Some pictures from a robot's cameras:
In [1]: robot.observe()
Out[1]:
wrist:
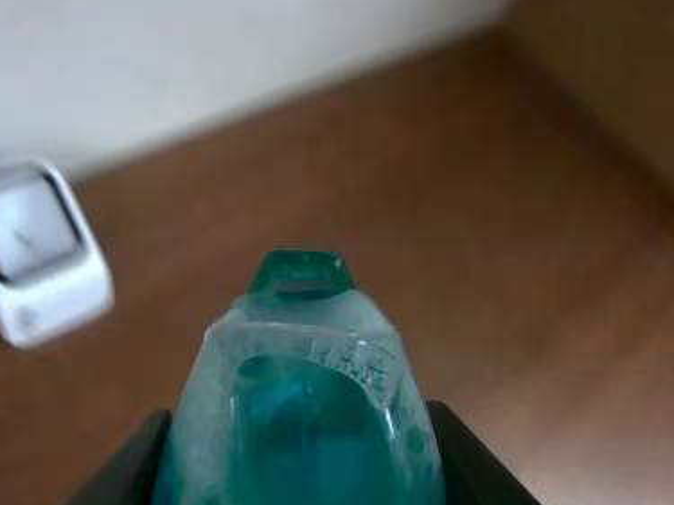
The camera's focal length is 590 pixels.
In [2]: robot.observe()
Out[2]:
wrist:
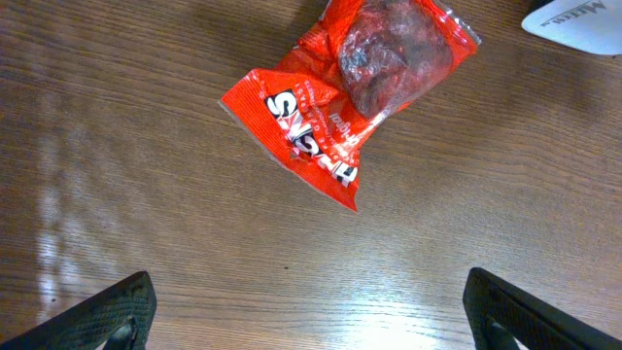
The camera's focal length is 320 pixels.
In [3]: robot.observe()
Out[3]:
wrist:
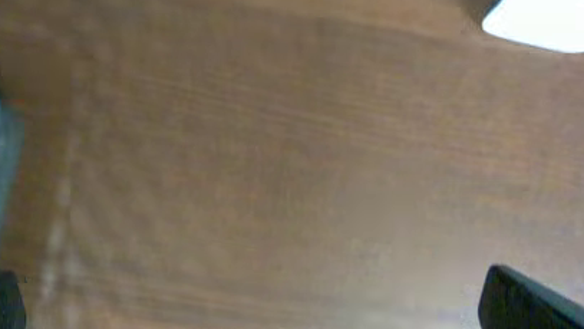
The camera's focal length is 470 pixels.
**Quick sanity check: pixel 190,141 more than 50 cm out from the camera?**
no

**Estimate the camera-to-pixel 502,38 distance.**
39 cm

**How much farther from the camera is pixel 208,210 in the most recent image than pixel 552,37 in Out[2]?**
15 cm

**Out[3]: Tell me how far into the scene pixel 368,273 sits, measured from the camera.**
39 cm

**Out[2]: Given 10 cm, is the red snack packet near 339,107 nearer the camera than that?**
no

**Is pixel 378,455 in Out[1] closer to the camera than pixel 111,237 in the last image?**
yes

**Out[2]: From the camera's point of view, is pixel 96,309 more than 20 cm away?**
no

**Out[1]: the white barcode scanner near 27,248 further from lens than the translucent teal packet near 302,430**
yes

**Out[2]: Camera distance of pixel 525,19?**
22 cm

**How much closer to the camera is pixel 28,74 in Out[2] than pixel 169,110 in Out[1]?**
38 cm

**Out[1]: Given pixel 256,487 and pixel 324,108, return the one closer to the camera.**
pixel 256,487

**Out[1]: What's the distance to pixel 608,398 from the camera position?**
64 cm

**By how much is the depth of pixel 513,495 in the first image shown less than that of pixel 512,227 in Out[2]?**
21 cm

